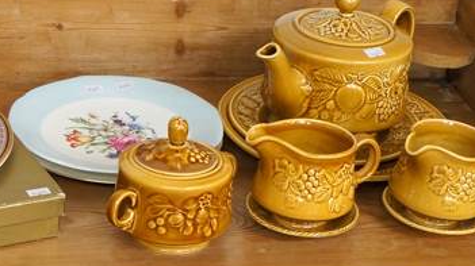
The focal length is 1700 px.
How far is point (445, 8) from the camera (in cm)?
198.7
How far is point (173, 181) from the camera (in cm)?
162.8
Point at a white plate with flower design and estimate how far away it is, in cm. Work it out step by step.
Position in the image: (104, 120)
Edge pixels: (12, 128), (215, 110)
Span in pixels = √((215 - 12)² + (128 - 110)²) = 204 px
Physical span ≈ 22.2 cm
Depth = focal length × physical span / span in pixels = 1700 × 22.2 / 204 = 185.0 cm
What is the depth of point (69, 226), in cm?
171.2
